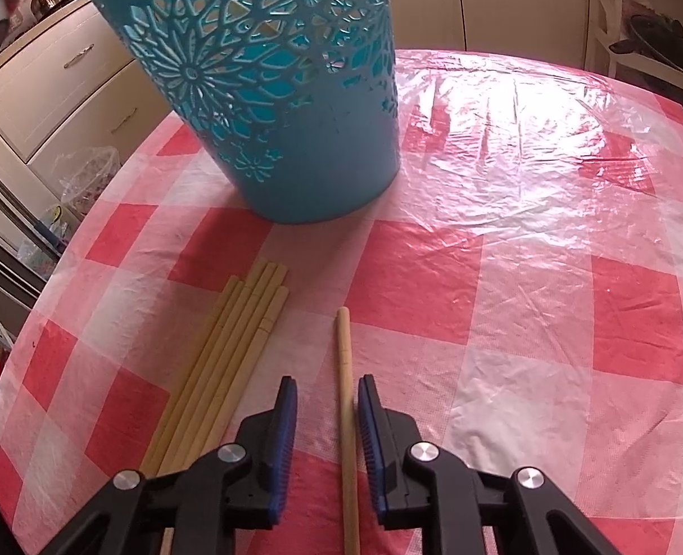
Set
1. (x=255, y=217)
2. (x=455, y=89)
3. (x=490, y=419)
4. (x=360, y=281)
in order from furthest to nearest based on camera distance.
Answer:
(x=455, y=89) > (x=255, y=217) > (x=360, y=281) > (x=490, y=419)

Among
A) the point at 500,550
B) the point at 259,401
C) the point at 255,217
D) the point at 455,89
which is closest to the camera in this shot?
the point at 500,550

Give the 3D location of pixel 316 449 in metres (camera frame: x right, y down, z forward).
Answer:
(-0.009, 0.064, 0.118)

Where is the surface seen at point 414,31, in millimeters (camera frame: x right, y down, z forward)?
(227, -758, 850)

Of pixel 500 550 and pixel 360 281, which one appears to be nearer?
pixel 500 550

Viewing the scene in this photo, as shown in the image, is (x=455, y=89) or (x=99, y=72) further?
(x=99, y=72)

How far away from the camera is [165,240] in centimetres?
20.5

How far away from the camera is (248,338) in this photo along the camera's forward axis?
0.496ft

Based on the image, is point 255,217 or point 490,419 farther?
point 255,217

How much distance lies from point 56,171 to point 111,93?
1.280ft

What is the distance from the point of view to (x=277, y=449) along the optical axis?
0.258ft

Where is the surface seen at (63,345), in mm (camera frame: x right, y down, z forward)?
(-191, 43, 177)

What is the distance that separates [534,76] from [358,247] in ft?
0.737

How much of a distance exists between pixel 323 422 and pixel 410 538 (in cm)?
5.6

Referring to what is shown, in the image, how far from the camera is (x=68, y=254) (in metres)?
0.229

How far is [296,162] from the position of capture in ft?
0.474

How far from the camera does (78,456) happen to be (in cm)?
13.1

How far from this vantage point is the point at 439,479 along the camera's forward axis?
0.066 metres

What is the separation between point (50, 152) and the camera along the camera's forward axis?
76.7 centimetres

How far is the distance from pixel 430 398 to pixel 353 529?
5.6 centimetres

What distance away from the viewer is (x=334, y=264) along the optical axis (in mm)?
164

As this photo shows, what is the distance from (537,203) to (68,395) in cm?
29.1

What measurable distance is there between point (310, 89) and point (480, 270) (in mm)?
103
